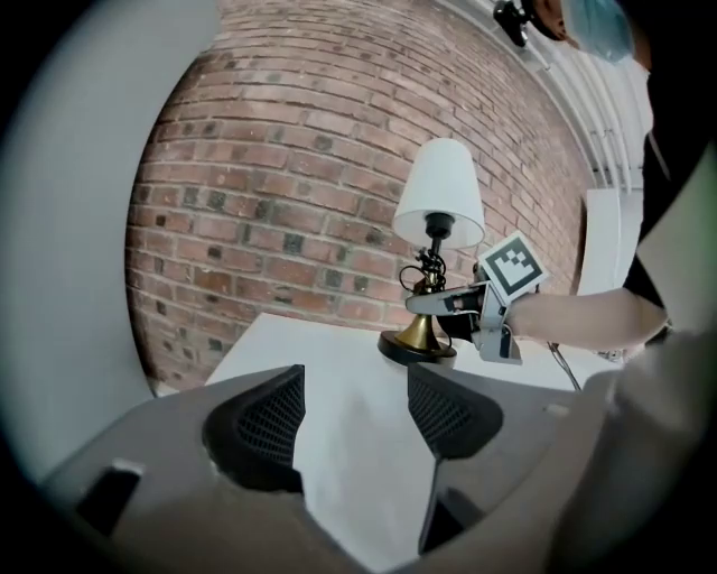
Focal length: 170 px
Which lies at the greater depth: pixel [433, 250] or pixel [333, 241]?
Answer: Probably pixel [333, 241].
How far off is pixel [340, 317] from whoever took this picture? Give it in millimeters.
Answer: Close to 407 millimeters.
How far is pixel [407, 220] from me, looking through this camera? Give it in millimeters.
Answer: Roughly 277 millimeters.
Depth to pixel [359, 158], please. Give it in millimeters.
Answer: 331 millimeters from the camera.
